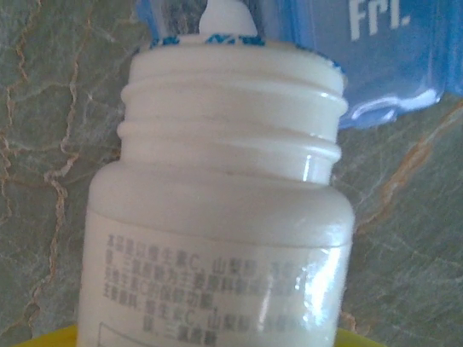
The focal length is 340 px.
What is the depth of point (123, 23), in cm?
8.5
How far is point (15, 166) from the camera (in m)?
0.104
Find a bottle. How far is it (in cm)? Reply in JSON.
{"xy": [218, 232], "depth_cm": 4.9}
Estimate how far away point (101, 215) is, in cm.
5.8
